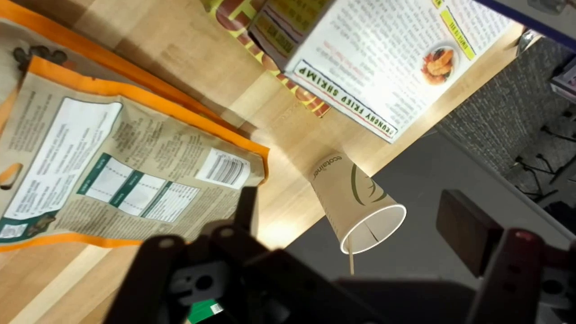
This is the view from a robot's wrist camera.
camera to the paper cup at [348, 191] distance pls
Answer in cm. 38.9 cm or so.
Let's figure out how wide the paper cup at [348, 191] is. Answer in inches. I'd estimate 2.9 in.
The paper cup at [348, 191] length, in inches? Looks like 5.1 in.
